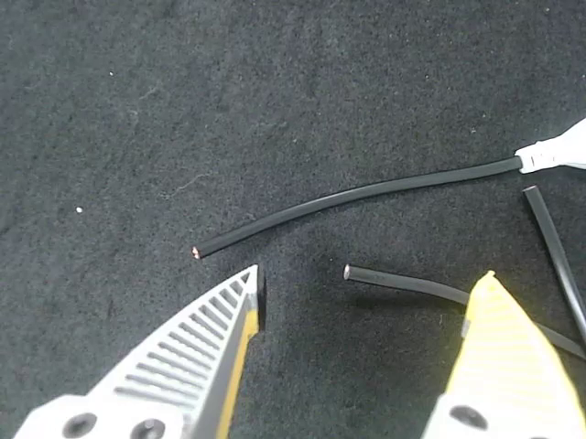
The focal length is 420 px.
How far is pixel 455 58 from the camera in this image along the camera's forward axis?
16.7 cm

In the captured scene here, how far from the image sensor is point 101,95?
166mm

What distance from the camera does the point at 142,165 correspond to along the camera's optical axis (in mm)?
163

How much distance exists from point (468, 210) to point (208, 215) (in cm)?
10.0

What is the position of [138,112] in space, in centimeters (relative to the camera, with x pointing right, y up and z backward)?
(-5.7, 4.0, -16.5)

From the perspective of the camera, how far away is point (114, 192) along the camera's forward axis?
0.530 feet

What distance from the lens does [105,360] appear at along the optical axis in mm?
155

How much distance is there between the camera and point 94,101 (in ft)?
0.543

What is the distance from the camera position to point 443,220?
16.1 centimetres

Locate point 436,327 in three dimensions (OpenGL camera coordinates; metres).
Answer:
(0.057, -0.042, -0.156)

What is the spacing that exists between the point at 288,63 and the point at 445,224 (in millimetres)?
88

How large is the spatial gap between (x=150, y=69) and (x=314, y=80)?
0.215 feet

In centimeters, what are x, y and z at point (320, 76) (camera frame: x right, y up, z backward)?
(1.5, 5.5, -16.7)

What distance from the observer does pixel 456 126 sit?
0.165m

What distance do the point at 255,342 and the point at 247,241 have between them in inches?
1.48

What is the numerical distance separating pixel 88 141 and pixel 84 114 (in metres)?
0.011

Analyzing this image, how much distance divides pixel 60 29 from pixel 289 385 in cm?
16.6

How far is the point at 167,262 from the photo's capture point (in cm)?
15.9
